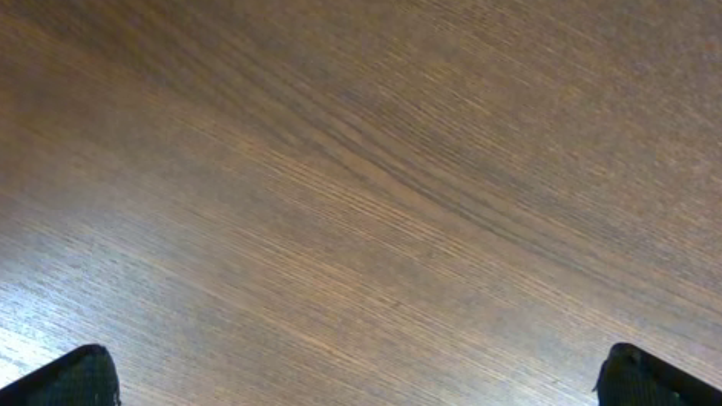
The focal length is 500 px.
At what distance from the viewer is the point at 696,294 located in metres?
0.288

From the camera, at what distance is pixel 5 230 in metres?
0.293

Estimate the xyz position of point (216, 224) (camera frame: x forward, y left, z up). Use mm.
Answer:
(289, 83, -12)

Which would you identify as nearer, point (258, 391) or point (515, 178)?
point (515, 178)

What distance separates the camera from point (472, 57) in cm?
26.9

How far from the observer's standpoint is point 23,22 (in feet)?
0.893

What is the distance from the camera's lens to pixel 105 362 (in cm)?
9.3

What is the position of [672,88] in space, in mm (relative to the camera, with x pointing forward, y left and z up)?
(268, -171, 63)

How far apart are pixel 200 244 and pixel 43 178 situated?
9.8cm

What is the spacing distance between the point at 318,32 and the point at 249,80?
46 millimetres

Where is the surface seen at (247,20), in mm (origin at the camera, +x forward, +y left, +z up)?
(269, 62, 99)

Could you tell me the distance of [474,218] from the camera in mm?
284

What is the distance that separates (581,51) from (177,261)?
0.844ft

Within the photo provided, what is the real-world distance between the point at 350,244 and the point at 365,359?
7.2 centimetres

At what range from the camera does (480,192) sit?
0.923 feet

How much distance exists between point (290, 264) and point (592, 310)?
179 millimetres

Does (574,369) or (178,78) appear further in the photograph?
(574,369)

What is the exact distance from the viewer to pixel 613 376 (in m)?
0.091

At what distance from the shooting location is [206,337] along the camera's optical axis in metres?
0.301

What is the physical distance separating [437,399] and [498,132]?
0.164 m
